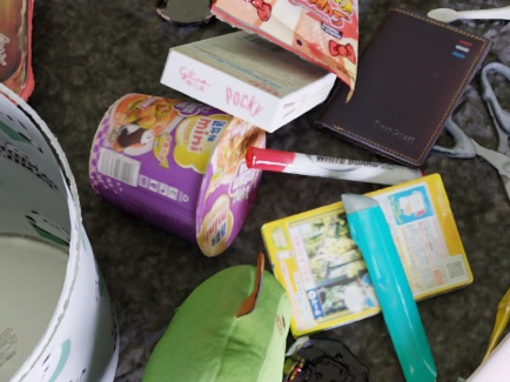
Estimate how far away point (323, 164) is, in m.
0.793
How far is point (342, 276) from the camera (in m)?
0.783
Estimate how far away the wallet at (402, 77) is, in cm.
84.6
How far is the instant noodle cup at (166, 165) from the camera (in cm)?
78.7
